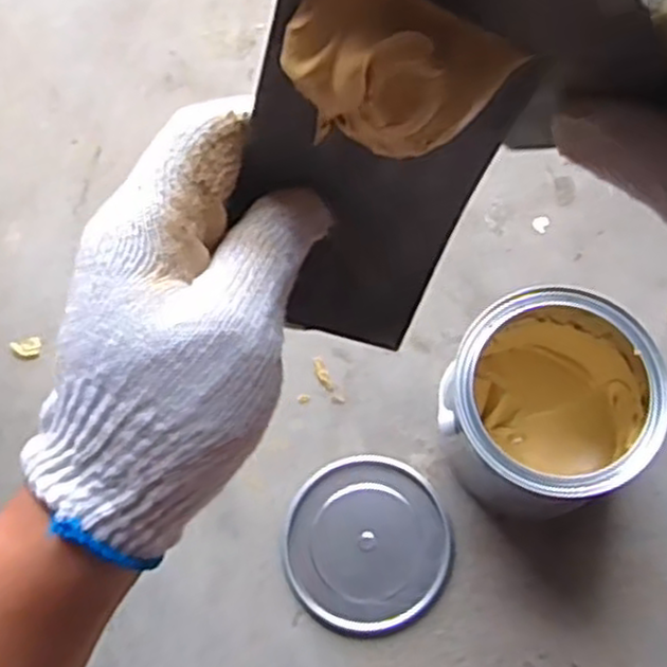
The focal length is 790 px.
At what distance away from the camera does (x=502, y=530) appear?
68.3cm

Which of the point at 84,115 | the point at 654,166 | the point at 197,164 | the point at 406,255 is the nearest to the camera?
the point at 654,166

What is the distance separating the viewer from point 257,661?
662 mm

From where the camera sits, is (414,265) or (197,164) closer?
(197,164)

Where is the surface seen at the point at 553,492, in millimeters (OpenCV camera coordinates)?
(154, 112, 547)

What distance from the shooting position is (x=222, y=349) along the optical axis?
22.2 centimetres

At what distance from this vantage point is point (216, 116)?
0.776ft

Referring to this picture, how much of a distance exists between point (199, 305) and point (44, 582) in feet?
0.297

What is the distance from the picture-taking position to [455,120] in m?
0.207

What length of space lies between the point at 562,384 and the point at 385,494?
0.187 meters

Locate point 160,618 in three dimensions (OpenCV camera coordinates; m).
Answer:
(-0.143, 0.237, 0.671)

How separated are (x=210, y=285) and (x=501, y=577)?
1.718 ft

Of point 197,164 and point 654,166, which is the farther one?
point 197,164

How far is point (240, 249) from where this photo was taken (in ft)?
0.802

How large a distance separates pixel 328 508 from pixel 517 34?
1.812ft

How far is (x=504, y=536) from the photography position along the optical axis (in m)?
0.681

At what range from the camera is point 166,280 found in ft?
0.754

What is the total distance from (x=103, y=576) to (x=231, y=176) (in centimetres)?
12.4

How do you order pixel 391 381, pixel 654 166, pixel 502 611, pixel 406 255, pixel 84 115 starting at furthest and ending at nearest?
1. pixel 84 115
2. pixel 391 381
3. pixel 502 611
4. pixel 406 255
5. pixel 654 166

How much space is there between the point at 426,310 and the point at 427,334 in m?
0.022

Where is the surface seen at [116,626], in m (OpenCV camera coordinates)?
(-0.178, 0.242, 0.670)

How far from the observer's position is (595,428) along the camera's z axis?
27.37 inches

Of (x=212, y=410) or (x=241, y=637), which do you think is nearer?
(x=212, y=410)
